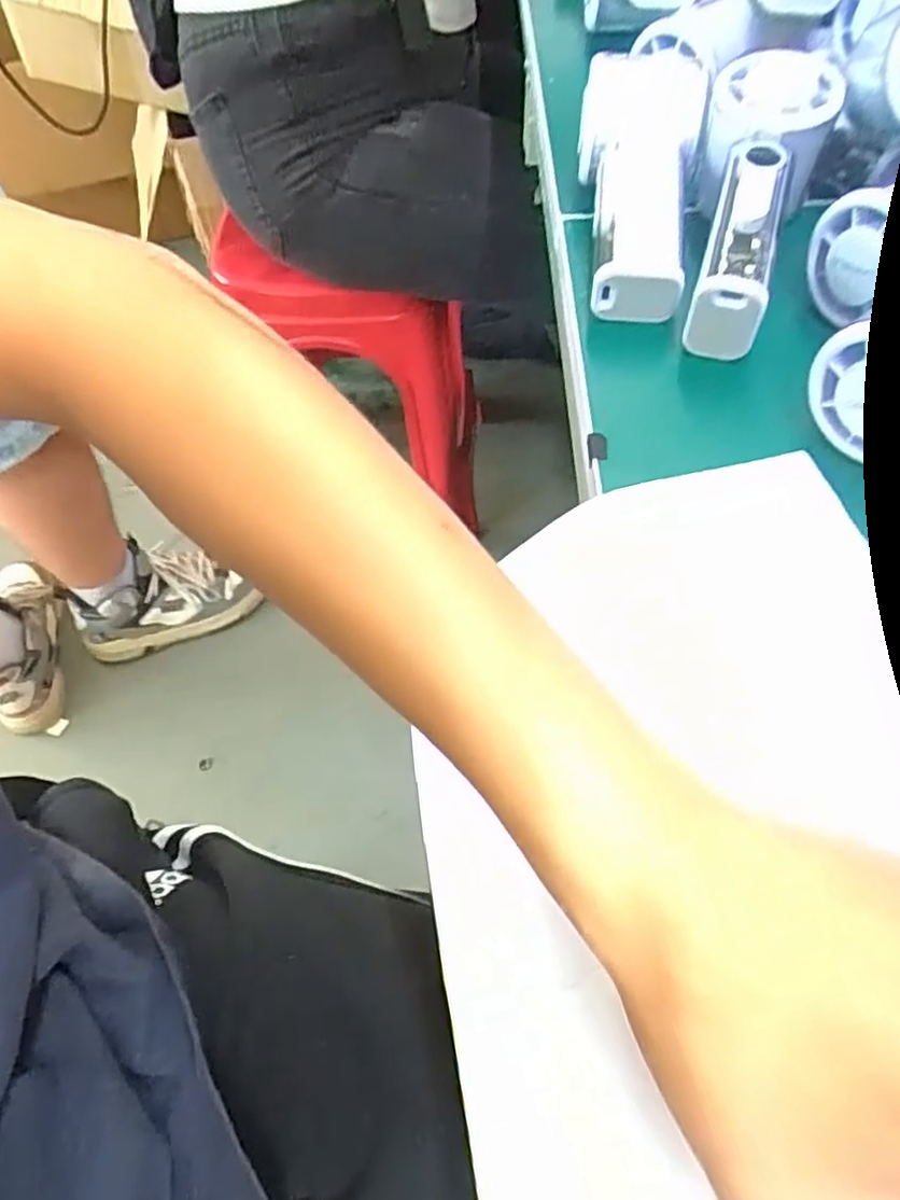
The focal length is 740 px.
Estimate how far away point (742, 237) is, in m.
0.31
